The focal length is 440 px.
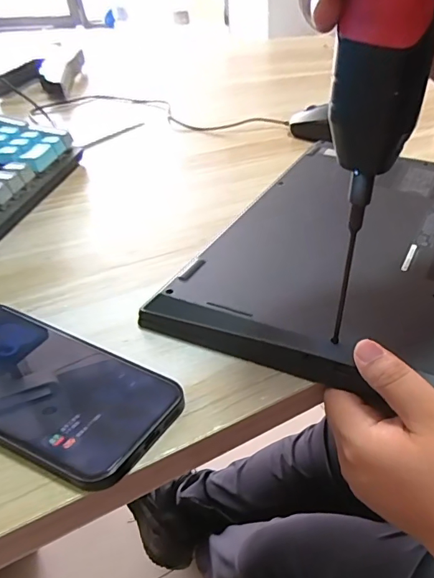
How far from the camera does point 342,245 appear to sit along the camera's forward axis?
0.331 meters

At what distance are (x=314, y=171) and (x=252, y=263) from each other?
0.528 feet

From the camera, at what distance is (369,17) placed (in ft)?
0.538

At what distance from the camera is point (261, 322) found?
275 millimetres

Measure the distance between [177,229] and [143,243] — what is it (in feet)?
0.122

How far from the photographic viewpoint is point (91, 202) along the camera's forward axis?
0.462 metres

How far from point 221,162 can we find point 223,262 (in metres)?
0.230

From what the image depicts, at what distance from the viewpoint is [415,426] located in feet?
0.659

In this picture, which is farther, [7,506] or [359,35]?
[7,506]

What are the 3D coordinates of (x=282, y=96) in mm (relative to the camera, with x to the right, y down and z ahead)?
(109, -264, 723)

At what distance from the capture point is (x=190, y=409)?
251 millimetres

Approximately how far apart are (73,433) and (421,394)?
7.02 inches

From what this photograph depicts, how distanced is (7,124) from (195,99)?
272 millimetres

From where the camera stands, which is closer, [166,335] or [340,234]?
[166,335]

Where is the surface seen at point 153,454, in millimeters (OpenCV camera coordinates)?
(-31, 88, 228)

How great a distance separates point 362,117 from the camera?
18.0 centimetres

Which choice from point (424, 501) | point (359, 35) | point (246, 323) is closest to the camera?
point (359, 35)

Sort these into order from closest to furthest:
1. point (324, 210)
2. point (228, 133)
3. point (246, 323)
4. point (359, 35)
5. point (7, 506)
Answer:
point (359, 35) → point (7, 506) → point (246, 323) → point (324, 210) → point (228, 133)

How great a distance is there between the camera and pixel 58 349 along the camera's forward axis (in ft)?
0.922

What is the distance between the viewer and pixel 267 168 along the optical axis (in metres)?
0.513

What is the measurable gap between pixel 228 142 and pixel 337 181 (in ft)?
0.655

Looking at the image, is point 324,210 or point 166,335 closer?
point 166,335

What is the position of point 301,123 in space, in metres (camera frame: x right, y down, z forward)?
(0.110, -0.184, 0.576)
